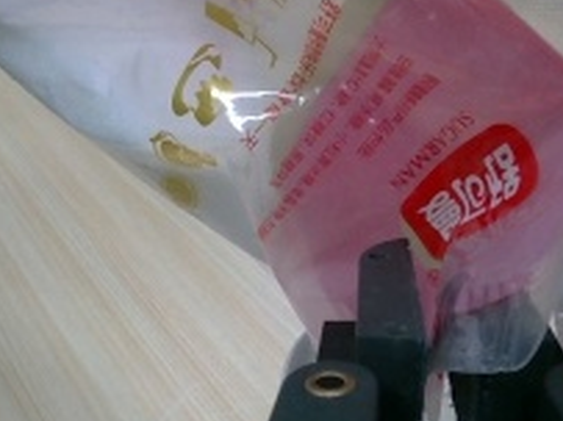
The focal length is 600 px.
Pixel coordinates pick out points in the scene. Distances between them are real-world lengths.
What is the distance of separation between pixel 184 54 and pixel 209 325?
21.7cm

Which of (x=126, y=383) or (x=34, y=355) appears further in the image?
(x=34, y=355)

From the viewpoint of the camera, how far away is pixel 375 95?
9.8 centimetres

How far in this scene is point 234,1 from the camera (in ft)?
0.372

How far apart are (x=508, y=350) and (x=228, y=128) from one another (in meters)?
0.068

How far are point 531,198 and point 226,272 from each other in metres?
0.267

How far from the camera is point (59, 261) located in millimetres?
369

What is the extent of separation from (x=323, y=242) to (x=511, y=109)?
4.4 centimetres

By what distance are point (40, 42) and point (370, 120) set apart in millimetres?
77

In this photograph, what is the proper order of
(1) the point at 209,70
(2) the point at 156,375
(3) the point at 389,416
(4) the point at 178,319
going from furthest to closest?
(4) the point at 178,319 → (2) the point at 156,375 → (1) the point at 209,70 → (3) the point at 389,416

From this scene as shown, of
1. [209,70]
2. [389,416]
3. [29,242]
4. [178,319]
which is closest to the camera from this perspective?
[389,416]

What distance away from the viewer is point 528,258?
83 millimetres

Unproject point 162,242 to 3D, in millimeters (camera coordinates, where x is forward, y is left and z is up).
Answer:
(366, 68, -19)

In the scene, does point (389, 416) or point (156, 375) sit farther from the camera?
point (156, 375)

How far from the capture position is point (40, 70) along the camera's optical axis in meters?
0.140

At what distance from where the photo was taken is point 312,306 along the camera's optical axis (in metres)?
0.120

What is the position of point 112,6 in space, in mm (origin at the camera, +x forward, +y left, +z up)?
(127, 32, 40)

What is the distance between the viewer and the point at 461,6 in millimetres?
90

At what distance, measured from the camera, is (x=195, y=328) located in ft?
1.050

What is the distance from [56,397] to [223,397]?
0.083 m

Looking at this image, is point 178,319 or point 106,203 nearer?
point 178,319

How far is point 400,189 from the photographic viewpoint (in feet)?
0.327

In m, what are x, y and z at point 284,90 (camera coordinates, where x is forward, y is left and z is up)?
(0.112, -0.001, 0.022)
